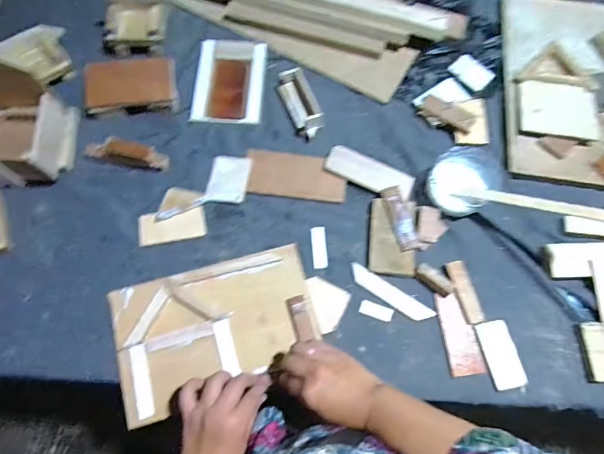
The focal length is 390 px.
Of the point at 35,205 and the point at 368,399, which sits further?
the point at 35,205

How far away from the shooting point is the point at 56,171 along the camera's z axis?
54.9 cm

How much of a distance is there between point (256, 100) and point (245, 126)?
50mm

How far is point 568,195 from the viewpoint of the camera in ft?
1.91

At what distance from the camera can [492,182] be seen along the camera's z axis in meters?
0.55

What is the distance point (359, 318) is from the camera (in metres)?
0.52

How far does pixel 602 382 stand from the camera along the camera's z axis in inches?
19.40

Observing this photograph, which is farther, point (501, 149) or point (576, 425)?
point (576, 425)

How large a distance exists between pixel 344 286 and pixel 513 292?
0.23 m

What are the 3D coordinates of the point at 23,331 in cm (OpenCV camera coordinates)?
(-35.7, 13.4, 49.7)

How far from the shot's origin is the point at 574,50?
0.65 m

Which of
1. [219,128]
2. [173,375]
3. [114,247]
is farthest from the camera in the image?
[219,128]

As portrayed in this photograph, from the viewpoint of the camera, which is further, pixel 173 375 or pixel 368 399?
pixel 173 375

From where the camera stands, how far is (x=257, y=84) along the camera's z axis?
2.057 feet

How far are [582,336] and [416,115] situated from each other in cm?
38.8

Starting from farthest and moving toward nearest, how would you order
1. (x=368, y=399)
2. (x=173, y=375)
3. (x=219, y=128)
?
(x=219, y=128) → (x=173, y=375) → (x=368, y=399)

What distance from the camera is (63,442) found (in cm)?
116.4

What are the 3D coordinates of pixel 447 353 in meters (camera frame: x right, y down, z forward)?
(0.189, 0.163, 0.502)

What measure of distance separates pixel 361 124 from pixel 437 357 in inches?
14.26

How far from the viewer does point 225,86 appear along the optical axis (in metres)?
0.62

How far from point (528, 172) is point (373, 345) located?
34.7 centimetres

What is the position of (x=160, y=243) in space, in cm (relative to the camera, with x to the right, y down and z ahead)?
(-19.8, 2.4, 54.4)

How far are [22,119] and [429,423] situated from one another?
0.69 meters
